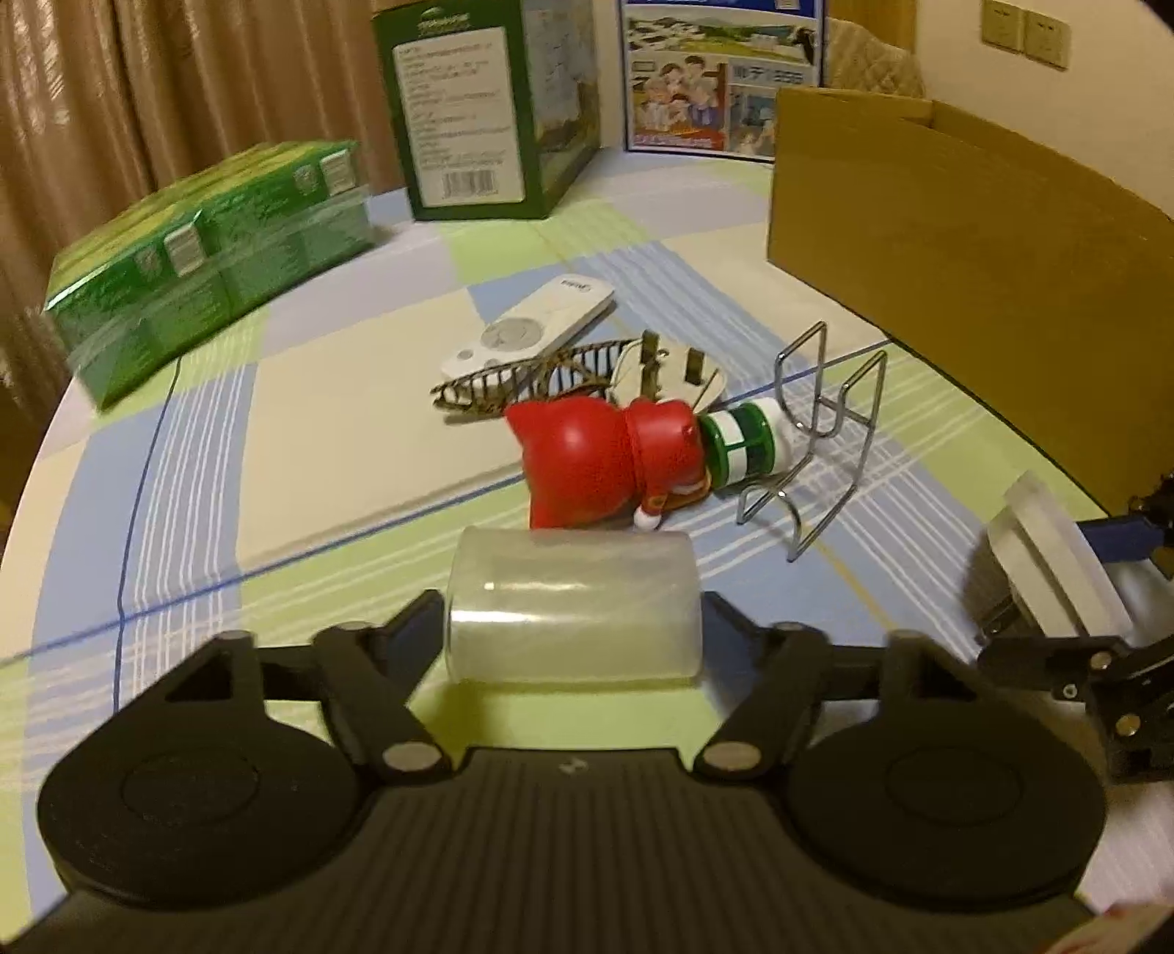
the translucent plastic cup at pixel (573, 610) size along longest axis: 2.6 inches
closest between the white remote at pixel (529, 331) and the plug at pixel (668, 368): the plug
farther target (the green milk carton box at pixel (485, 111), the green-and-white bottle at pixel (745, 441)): the green milk carton box
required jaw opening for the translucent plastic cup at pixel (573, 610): 1.7 inches
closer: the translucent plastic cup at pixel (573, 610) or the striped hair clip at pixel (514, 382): the translucent plastic cup
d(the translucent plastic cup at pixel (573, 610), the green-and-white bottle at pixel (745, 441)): 3.9 inches
